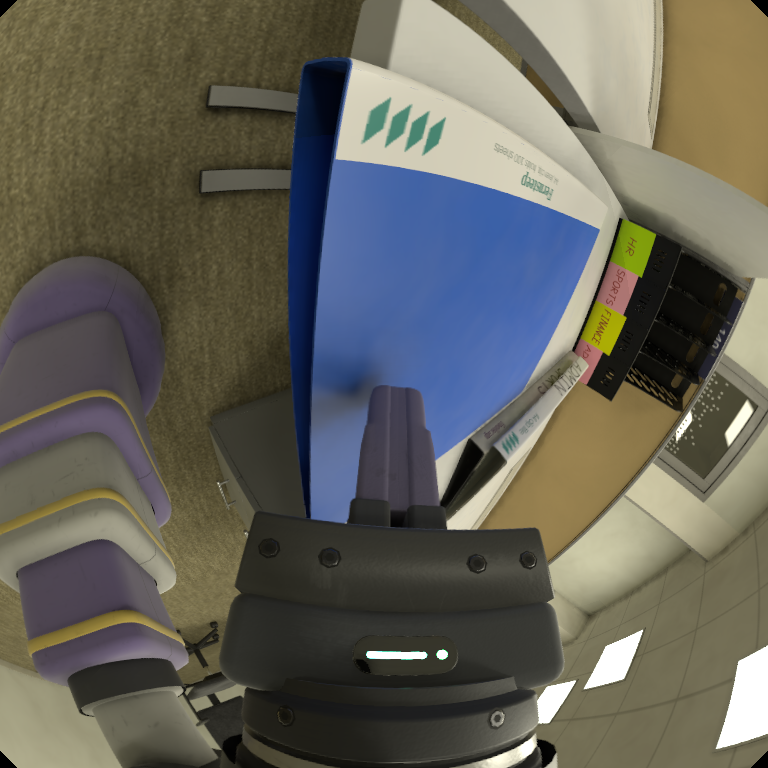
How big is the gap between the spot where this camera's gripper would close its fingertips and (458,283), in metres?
0.058

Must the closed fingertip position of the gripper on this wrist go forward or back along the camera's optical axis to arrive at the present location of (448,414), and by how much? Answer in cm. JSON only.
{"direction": "forward", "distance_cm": 9.5}

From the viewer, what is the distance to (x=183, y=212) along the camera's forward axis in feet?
1.901

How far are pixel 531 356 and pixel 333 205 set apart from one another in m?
0.290

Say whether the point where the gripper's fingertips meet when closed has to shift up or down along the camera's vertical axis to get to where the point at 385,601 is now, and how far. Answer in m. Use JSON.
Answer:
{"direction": "down", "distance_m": 0.035}

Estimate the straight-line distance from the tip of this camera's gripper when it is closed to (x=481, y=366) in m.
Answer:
0.106

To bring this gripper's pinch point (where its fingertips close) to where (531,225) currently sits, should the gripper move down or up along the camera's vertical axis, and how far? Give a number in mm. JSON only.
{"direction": "up", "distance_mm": 92}

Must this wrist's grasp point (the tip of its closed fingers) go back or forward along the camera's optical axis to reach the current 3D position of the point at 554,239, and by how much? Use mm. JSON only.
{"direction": "forward", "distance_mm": 46}

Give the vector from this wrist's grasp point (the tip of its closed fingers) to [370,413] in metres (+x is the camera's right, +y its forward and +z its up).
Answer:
(-0.009, -0.018, -0.003)

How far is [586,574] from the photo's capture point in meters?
2.825

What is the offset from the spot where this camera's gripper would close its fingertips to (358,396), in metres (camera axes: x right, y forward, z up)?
(-0.015, 0.001, 0.002)

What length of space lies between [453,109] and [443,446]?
24.5cm

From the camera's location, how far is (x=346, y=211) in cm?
7.4

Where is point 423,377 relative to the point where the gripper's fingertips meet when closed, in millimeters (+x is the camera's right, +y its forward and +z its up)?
(16, 31, 11)

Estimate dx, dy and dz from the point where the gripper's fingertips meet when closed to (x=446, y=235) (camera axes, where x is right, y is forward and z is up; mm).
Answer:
(18, -24, 61)

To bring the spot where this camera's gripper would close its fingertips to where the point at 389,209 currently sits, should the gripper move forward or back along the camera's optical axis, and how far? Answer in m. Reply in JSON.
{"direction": "back", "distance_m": 0.048}

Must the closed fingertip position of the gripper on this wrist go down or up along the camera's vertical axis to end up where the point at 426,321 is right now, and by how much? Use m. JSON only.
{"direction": "up", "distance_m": 0.034}

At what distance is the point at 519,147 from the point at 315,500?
0.647 ft

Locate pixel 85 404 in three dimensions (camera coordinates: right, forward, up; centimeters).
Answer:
(-32.7, 24.2, -2.2)

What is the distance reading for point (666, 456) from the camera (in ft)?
5.613
